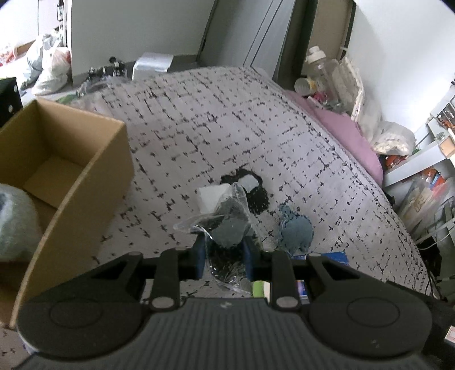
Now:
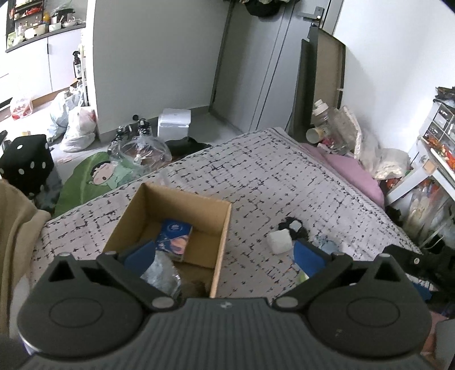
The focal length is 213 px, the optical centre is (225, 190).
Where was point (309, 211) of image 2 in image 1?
[278, 167]
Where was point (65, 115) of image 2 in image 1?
[41, 58]
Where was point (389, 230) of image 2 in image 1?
[387, 218]
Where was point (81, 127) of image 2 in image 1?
[53, 68]
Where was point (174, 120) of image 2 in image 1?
[152, 63]
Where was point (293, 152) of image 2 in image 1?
[271, 93]
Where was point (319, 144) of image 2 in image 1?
[309, 97]
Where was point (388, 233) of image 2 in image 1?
[385, 221]
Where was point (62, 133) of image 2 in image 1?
[36, 76]
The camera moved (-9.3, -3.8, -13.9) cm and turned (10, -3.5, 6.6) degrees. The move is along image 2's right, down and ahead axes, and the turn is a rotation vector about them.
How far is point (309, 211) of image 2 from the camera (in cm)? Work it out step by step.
Same point in image 1: (278, 167)
Lens distortion: too large to triangulate
Estimated depth ≈ 45.6 cm
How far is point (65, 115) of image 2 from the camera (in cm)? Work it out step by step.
Same point in image 1: (41, 58)
Lens distortion: too large to triangulate
Estimated depth ≈ 100.6 cm
